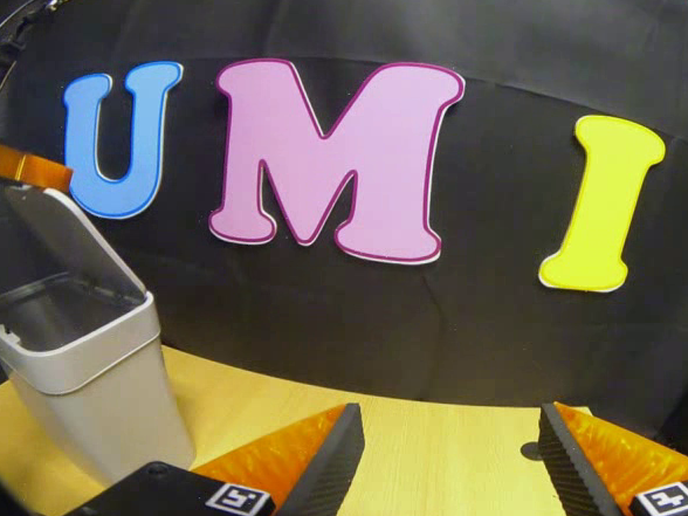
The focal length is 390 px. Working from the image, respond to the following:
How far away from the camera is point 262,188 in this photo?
1.794ft

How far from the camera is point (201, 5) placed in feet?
1.544

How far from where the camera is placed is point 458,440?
560 mm

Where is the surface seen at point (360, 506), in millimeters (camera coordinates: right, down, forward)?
(-5, 391, 418)

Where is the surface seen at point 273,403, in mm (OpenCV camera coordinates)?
(-147, 304, 652)

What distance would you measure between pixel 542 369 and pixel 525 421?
0.430 ft

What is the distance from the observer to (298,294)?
616mm

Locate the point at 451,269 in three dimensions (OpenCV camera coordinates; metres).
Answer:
(0.160, 0.021, 0.546)

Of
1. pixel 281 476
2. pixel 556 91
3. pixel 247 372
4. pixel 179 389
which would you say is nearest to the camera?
pixel 281 476

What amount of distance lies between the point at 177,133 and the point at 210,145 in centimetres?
7.3

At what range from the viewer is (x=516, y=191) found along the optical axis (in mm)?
484

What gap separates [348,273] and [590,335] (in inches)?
17.41

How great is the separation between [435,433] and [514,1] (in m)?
0.816

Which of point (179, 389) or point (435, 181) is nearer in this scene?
point (435, 181)

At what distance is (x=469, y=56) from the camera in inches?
16.93

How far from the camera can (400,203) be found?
20.30 inches

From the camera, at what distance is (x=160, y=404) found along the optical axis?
1.356ft

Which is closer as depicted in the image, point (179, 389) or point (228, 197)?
point (228, 197)

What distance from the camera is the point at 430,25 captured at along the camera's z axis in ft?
1.395

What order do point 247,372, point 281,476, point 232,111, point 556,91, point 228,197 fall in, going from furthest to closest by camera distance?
point 247,372 → point 228,197 → point 232,111 → point 556,91 → point 281,476

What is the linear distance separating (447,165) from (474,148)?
4.8 cm

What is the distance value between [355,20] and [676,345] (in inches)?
35.26

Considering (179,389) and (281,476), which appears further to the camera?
(179,389)
